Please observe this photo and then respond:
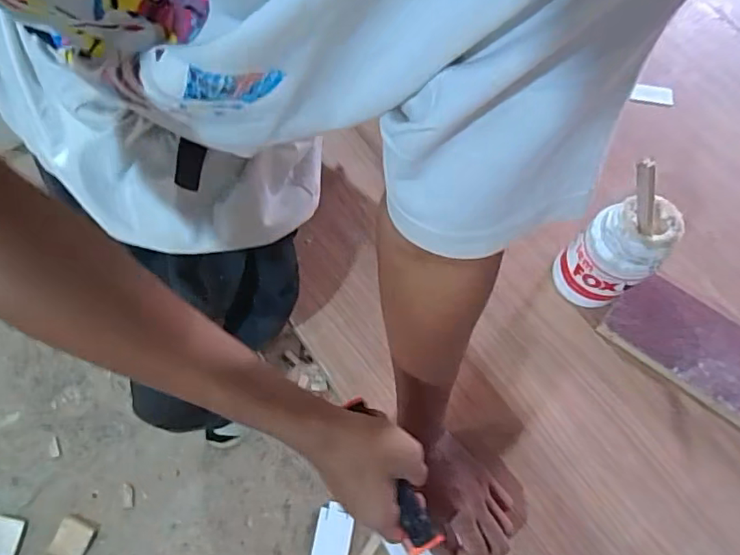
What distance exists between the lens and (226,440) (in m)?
1.24

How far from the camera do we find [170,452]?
4.013ft

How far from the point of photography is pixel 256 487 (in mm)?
1207

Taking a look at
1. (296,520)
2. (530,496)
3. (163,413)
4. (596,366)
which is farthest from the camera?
(296,520)

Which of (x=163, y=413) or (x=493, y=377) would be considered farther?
(x=163, y=413)

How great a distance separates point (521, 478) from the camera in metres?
0.58

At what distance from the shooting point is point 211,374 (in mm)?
301

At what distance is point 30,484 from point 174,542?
1.234 ft

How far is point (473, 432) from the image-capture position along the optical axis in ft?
1.88

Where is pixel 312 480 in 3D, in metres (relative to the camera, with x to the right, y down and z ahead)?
(-0.137, 0.477, 1.215)

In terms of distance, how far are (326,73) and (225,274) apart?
0.931 ft

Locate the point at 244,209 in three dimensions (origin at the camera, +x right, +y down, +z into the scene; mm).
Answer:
(-112, -60, 464)

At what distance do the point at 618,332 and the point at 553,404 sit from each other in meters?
0.11

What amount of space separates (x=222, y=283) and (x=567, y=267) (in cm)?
39.0

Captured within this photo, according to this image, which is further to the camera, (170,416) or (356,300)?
(170,416)

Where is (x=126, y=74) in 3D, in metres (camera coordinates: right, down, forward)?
(-0.143, -0.119, 0.304)

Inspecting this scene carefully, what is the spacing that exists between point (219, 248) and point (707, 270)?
0.58 m

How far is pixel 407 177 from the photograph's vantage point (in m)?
0.29

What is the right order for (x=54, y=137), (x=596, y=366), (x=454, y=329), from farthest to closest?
(x=596, y=366)
(x=54, y=137)
(x=454, y=329)

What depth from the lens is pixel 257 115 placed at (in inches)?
12.11

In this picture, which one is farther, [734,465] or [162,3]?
[734,465]

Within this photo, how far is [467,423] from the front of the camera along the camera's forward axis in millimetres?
575

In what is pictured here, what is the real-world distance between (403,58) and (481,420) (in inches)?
17.25
